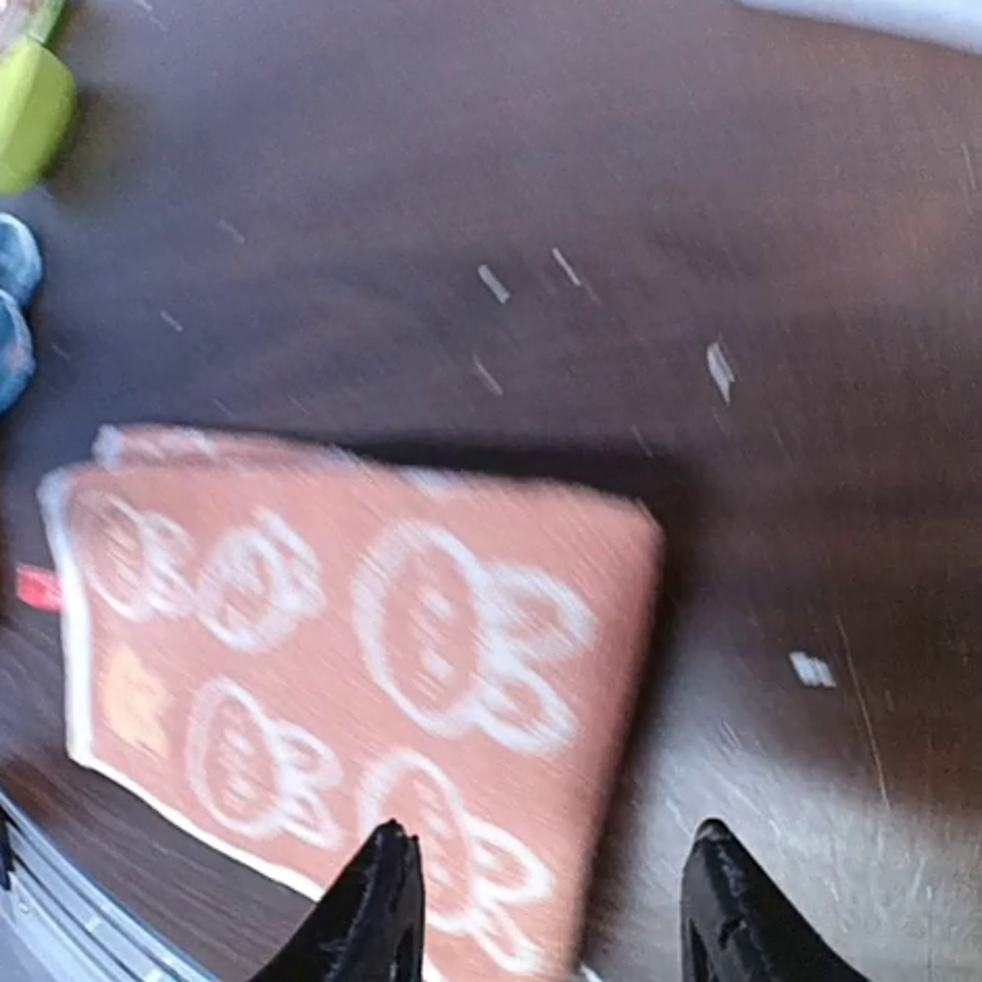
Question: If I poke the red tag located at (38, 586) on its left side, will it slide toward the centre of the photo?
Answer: yes

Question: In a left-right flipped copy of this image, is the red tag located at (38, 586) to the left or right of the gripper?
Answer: right

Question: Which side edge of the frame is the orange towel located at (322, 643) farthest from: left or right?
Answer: right

